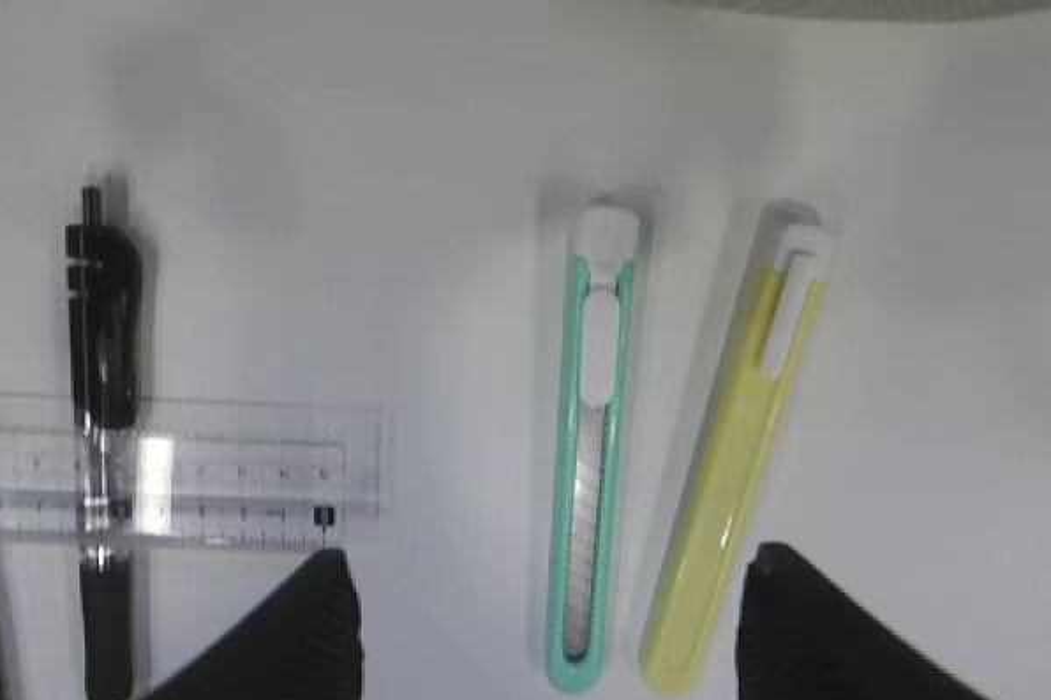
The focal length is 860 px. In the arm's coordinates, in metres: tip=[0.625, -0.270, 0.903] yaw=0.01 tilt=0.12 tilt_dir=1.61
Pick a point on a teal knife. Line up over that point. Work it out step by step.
Teal knife: pixel (588, 450)
Going straight down, the gripper lands at: (537, 366)
Offset right in the picture: about 0.013 m
Offset up in the picture: about -0.021 m
Picture right, in the arm's axes = (cos(yaw), sin(yaw)) = (cos(0.01), sin(0.01)) = (1.000, 0.010)
Picture up, in the arm's axes = (-sin(yaw), cos(yaw)) = (-0.010, 1.000)
Move = offset right * picture right + offset up * picture up = 0.013 * (1.000, 0.010) + (-0.021) * (-0.010, 1.000) = (0.013, -0.021) m
New position = tip + move = (0.625, -0.270) + (0.013, -0.021) = (0.638, -0.291) m
Distance to move = sqrt(0.013^2 + (-0.021)^2) = 0.025 m
Lined up to begin with (within 0.02 m)? 0.025 >= 0.02, so no
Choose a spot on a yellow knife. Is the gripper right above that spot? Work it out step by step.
Yellow knife: pixel (734, 450)
Going straight down, the gripper lands at: (537, 366)
Offset right in the picture: about 0.050 m
Offset up in the picture: about -0.019 m
Picture right, in the arm's axes = (cos(yaw), sin(yaw)) = (cos(0.01), sin(0.01)) = (1.000, 0.010)
Picture up, in the arm's axes = (-sin(yaw), cos(yaw)) = (-0.010, 1.000)
Move = offset right * picture right + offset up * picture up = 0.050 * (1.000, 0.010) + (-0.019) * (-0.010, 1.000) = (0.050, -0.018) m
New position = tip + move = (0.625, -0.270) + (0.050, -0.018) = (0.675, -0.288) m
Distance to move = sqrt(0.050^2 + (-0.018)^2) = 0.053 m
Lined up (within 0.02 m)? 0.053 >= 0.02, so no
